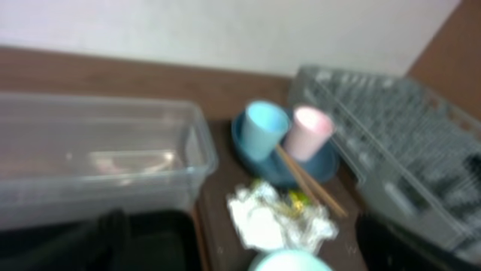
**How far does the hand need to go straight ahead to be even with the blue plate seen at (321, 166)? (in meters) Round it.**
Close to 0.31 m.

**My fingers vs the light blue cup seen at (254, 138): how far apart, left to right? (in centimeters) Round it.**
Maybe 2 cm right.

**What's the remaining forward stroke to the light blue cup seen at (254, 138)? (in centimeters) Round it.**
Approximately 29 cm.

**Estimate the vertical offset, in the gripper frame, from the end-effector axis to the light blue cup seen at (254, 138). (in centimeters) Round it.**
It's 11 cm down.

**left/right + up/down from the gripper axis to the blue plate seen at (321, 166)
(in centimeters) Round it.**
Go 14 cm right and 18 cm down.

